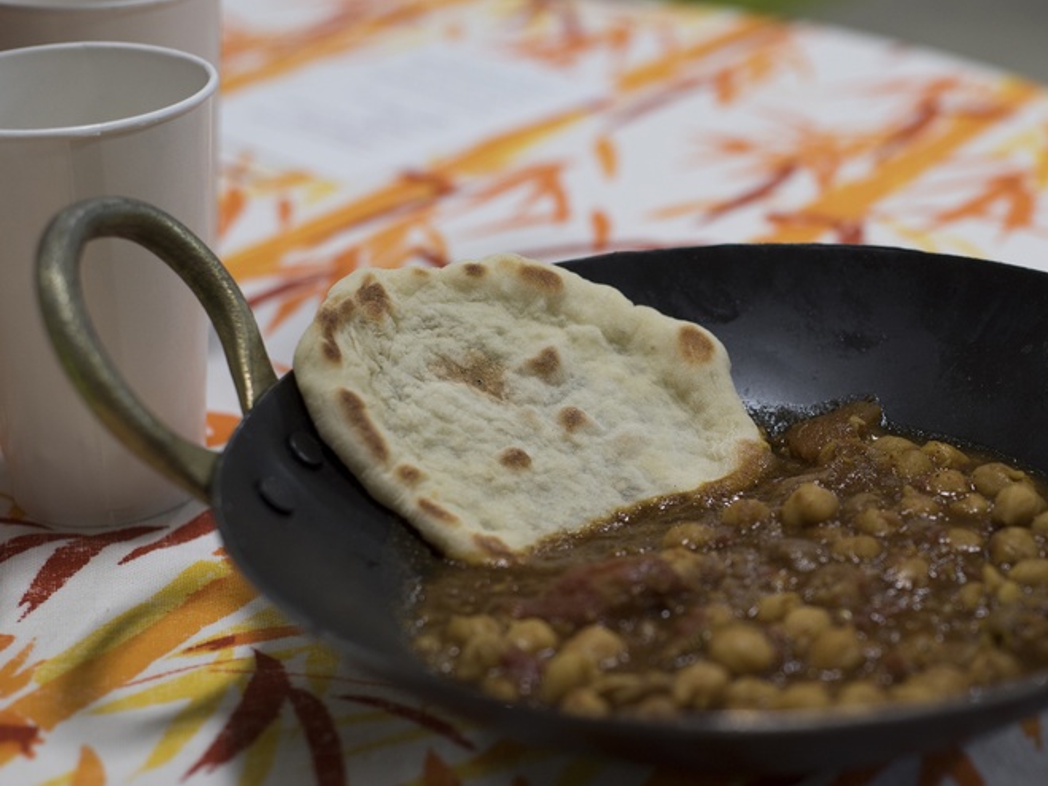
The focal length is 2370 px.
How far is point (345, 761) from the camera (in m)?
0.502
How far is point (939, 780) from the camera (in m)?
0.495
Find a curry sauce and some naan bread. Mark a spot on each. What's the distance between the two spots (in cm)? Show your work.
Curry sauce: pixel (791, 589), depth ≈ 52.3 cm
Naan bread: pixel (517, 401), depth ≈ 57.6 cm
Offset in the image plane ≈ 7.8 cm
Depth offset = 57.6 - 52.3 = 5.3 cm
Distance = sqrt(offset in the image plane^2 + depth offset^2) = sqrt(7.8^2 + 5.3^2) = 9.4 cm
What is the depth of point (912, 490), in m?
0.560
